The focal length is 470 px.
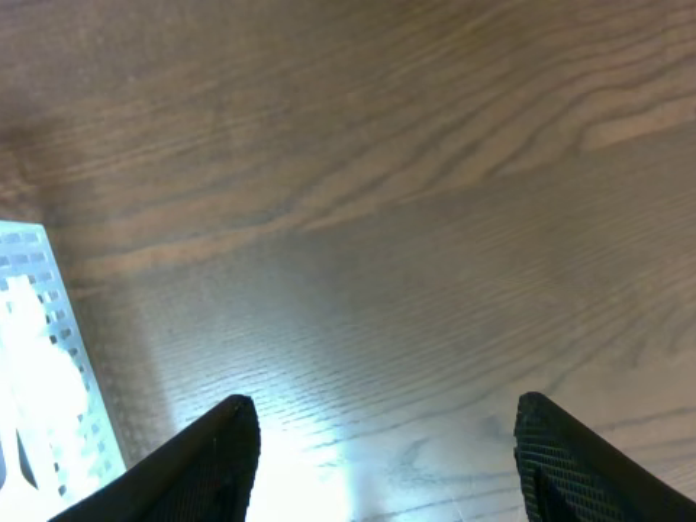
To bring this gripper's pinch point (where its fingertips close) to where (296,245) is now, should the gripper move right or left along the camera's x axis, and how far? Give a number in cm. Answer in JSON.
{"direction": "left", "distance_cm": 4.3}

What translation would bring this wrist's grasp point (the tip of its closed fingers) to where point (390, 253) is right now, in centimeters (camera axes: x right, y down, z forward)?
(2.7, -4.0, 25.7)

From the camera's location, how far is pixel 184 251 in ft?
1.138

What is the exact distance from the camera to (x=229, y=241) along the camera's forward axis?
1.140 ft

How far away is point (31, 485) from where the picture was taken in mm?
345

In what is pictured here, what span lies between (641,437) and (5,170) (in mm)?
523

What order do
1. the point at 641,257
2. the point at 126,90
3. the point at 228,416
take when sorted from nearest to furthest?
the point at 228,416 → the point at 126,90 → the point at 641,257

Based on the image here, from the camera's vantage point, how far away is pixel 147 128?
1.114ft

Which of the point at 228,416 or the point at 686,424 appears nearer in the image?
the point at 228,416

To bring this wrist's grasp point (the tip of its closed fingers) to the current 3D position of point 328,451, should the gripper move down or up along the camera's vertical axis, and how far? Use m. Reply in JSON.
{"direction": "down", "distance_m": 0.112}

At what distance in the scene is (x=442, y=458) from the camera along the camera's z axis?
36.6cm

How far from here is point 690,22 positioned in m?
0.346

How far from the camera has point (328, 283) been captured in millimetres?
352

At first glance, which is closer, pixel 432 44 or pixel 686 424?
pixel 432 44

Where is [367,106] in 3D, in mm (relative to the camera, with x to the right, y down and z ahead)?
(15, -113, 343)

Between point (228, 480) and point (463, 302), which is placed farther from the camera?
point (463, 302)

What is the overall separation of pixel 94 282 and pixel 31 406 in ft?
0.335

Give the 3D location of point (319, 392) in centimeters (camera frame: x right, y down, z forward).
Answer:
(-2.1, 9.9, 35.8)

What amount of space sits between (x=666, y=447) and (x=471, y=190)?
27.0cm

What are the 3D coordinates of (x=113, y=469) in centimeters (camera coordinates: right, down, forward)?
(-16.6, 14.8, 34.5)

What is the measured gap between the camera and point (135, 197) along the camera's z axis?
343 mm

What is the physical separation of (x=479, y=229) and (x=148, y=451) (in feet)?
0.975

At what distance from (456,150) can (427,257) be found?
8.3cm

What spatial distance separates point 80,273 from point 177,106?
0.450 feet

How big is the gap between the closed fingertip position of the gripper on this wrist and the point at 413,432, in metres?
0.290

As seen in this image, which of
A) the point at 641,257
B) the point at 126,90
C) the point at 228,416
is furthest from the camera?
the point at 641,257

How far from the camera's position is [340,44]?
1.112ft
